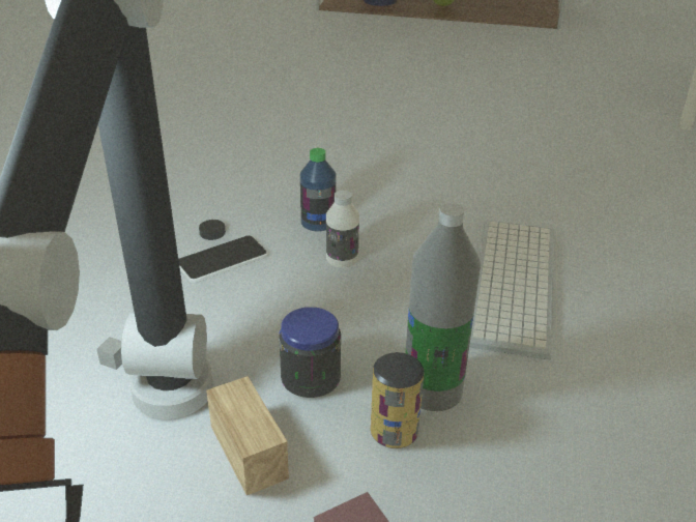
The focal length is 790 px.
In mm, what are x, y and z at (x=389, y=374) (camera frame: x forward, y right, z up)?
(1017, 54, -145)

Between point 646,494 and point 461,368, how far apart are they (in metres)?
0.282

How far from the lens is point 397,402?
101.8 cm

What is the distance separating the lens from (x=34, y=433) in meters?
0.669

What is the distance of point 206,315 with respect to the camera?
1.296m

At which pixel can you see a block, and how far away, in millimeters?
[248, 435], 995 millimeters

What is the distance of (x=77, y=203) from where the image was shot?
1.571 metres

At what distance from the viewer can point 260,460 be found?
983 millimetres

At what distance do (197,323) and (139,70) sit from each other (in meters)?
0.373

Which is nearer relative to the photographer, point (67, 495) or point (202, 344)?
point (67, 495)

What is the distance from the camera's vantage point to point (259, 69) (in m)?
2.134

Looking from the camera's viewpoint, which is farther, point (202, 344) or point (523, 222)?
point (523, 222)

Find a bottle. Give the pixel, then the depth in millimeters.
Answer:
(316,191), 1450 millimeters

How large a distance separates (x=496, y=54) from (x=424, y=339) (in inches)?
55.24

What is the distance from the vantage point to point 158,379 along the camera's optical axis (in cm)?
109.6

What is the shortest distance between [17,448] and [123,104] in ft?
1.256

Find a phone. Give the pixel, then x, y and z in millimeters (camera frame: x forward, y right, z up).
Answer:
[222,258], at (1412, -225, 5)

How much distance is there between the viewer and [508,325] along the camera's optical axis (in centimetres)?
126.1

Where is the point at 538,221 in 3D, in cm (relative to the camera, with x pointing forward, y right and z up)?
(154.1, 36.8, 7.7)

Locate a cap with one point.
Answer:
(211,229)

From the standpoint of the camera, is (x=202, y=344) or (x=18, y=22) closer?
(x=202, y=344)
